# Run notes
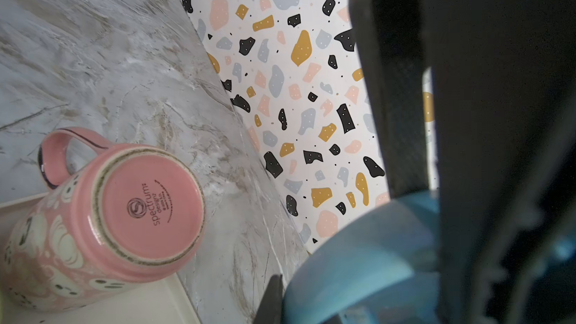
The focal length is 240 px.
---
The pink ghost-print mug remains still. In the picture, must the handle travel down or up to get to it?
down
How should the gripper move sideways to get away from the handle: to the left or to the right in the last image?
right
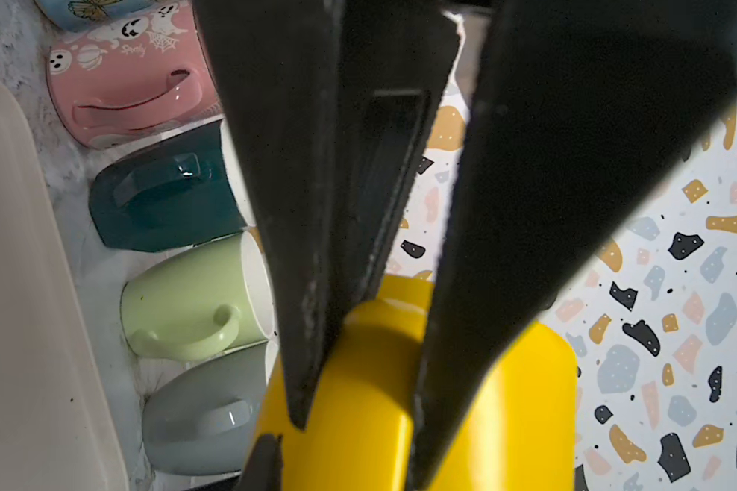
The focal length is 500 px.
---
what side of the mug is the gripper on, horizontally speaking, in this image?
right
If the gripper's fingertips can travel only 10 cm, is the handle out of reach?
yes
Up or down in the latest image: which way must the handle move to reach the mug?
down
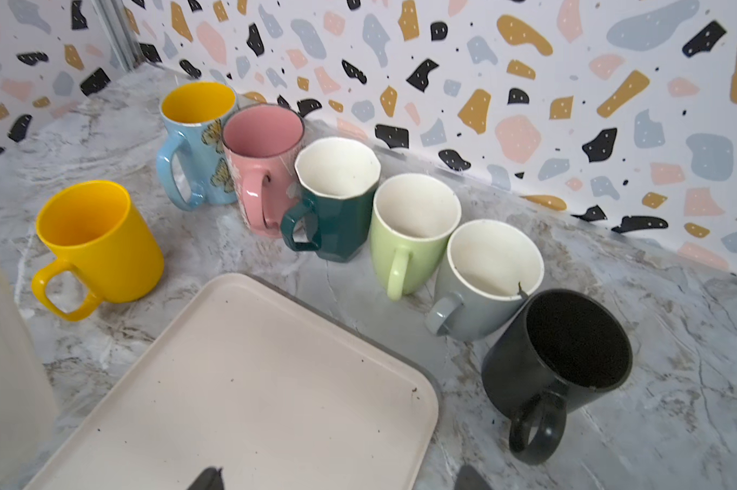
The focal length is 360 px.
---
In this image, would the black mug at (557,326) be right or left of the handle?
right
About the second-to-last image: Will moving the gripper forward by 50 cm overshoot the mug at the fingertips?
yes
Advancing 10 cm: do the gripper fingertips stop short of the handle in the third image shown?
yes
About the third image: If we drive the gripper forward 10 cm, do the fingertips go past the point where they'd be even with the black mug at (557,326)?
no
